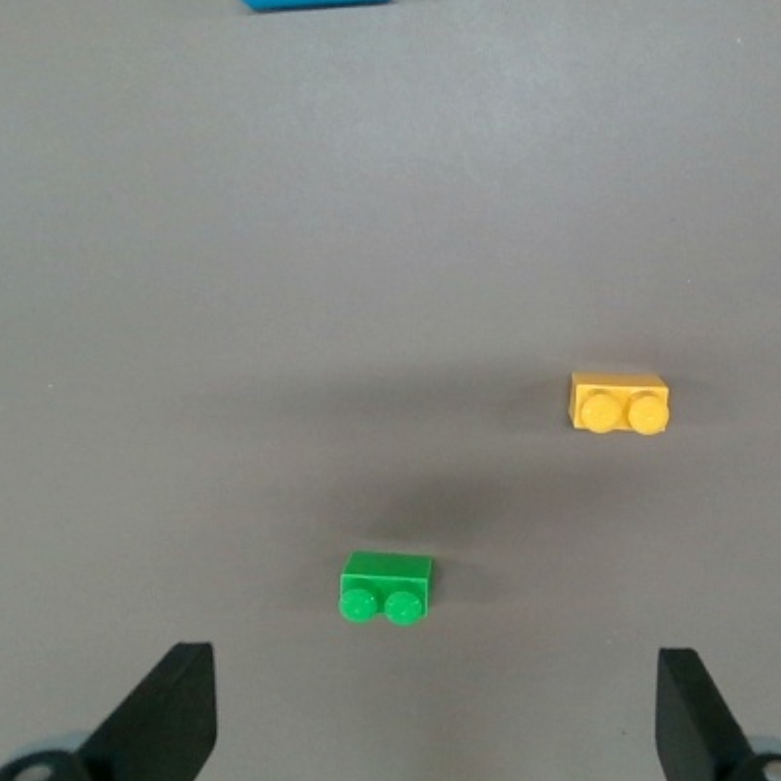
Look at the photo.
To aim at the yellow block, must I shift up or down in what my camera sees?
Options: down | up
up
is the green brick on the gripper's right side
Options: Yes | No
No
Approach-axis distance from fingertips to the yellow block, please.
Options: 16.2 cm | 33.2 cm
33.2 cm
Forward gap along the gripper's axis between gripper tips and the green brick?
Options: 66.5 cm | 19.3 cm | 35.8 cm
35.8 cm
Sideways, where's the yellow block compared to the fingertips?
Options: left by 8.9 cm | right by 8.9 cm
right by 8.9 cm
